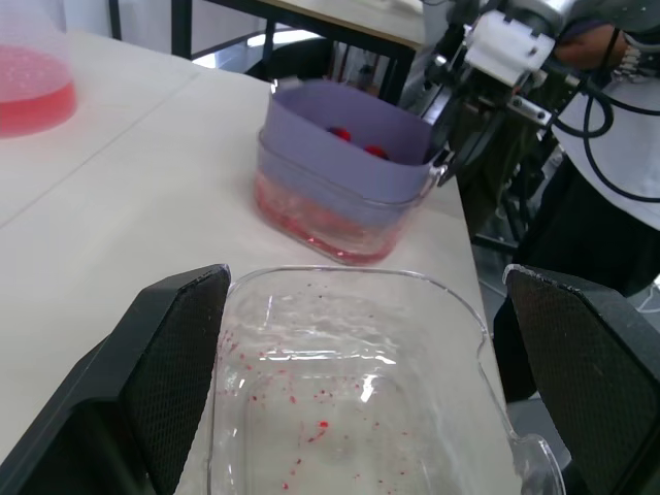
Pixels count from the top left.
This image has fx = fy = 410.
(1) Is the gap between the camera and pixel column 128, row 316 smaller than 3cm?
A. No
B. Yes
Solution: A
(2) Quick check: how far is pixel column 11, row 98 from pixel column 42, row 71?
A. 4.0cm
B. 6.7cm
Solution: A
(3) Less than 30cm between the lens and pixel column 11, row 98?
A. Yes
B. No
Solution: B
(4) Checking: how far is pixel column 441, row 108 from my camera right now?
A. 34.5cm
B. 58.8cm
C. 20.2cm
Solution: A
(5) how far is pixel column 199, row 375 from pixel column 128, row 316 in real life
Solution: 1.8cm
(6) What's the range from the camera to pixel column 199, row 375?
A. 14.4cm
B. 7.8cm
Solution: B
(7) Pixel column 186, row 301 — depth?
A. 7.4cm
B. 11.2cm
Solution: A
